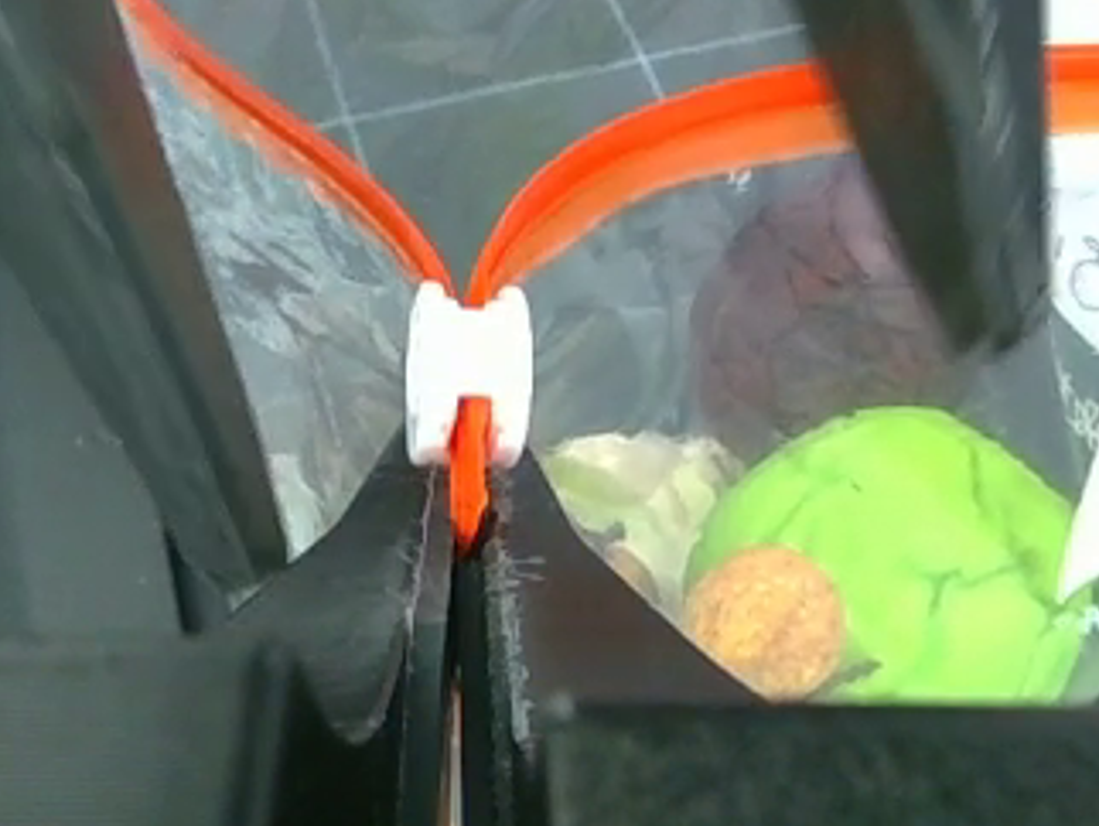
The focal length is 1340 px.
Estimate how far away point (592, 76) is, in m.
0.455
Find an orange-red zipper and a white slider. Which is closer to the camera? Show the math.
Orange-red zipper: at (752, 127), depth ≈ 13.7 cm
White slider: at (472, 373), depth ≈ 11.1 cm
Depths: 11.1 < 13.7
Closer to the camera: white slider
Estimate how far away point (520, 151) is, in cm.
44.3
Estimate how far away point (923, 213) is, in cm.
11.4
